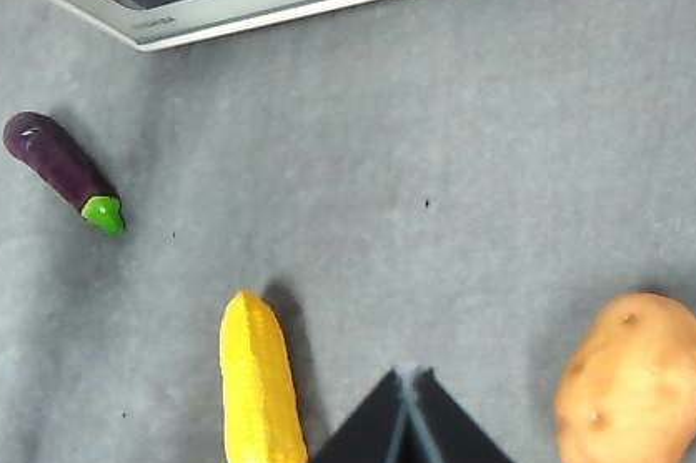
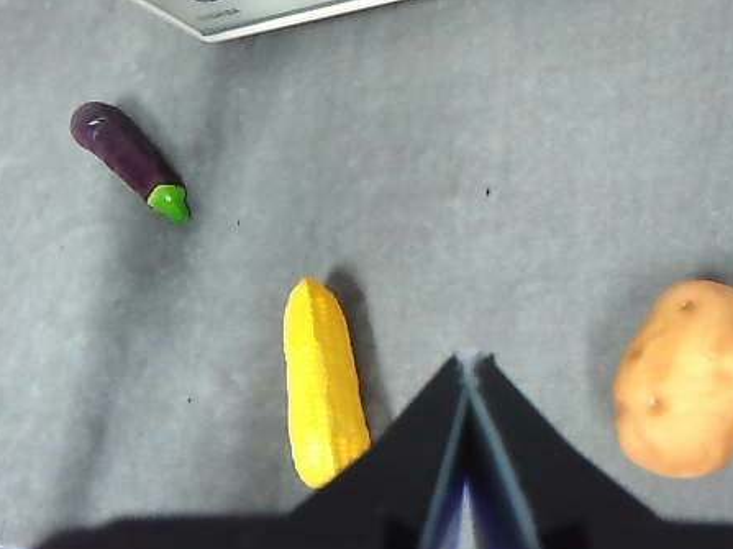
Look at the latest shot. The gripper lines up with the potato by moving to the right.
